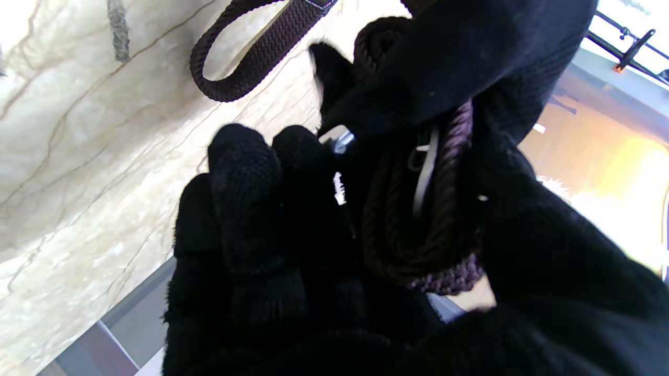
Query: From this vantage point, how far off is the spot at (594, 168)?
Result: 62.1 cm
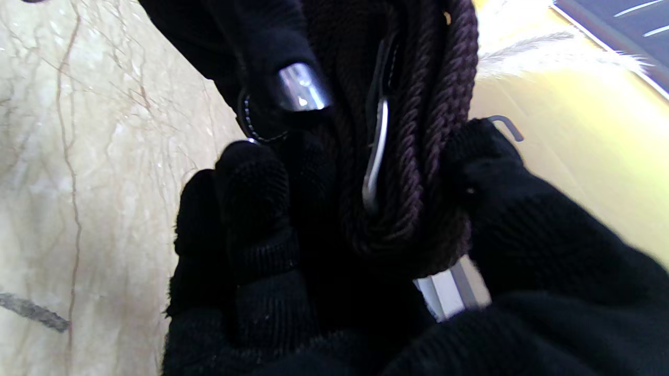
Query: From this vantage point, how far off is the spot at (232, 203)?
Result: 7.4 cm
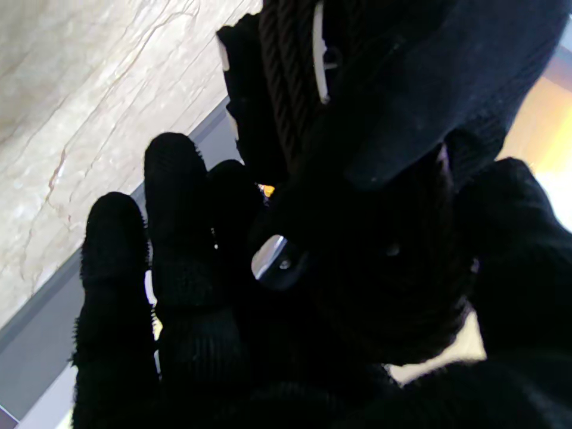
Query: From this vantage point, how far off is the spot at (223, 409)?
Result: 6.6 cm
